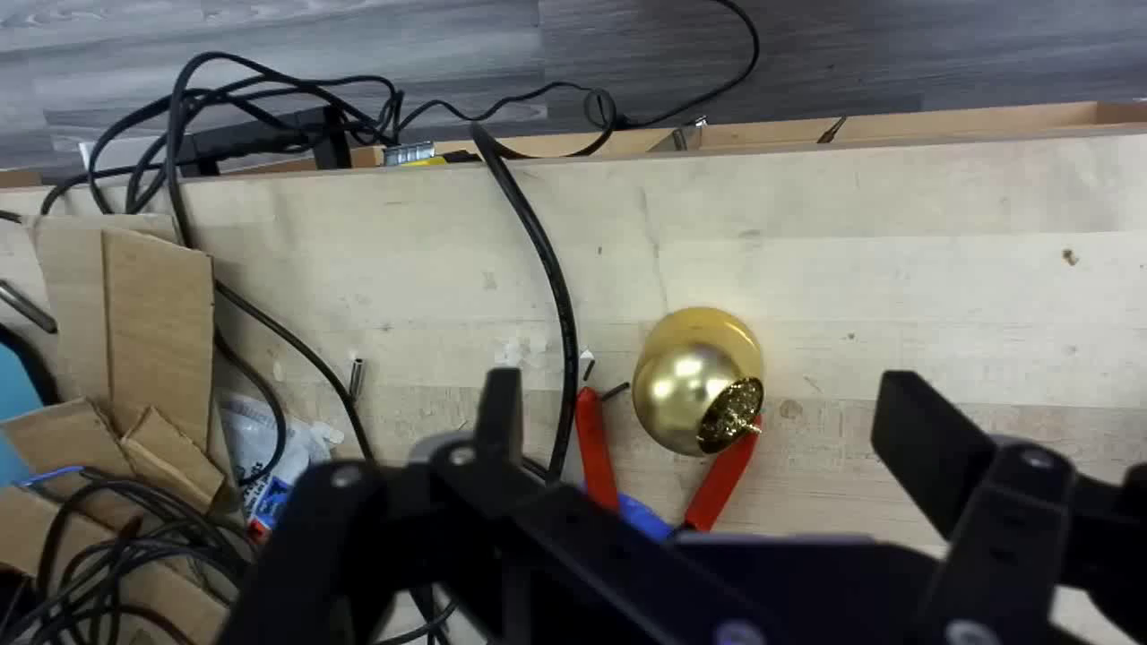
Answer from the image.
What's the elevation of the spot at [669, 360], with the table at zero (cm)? 5.7
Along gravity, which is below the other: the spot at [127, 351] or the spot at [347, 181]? spot at [347, 181]
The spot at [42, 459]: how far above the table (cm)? 5.2
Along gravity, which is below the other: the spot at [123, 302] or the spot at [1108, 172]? spot at [1108, 172]
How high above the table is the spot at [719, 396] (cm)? 6.6
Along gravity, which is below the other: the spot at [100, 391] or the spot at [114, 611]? spot at [100, 391]
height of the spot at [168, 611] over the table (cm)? 3.8
